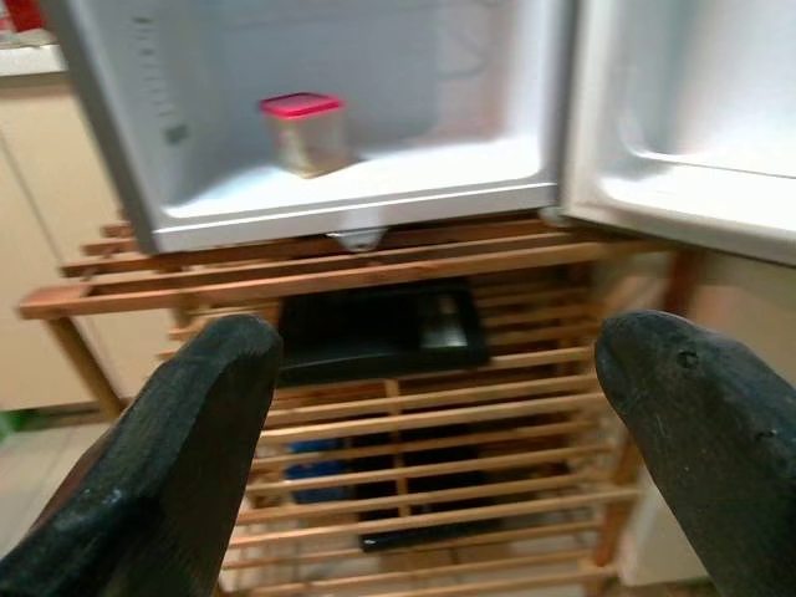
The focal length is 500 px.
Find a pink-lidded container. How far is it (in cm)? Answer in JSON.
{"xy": [307, 121], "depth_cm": 48.7}
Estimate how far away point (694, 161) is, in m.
0.331
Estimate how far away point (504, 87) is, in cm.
55.1
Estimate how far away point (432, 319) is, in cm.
58.8
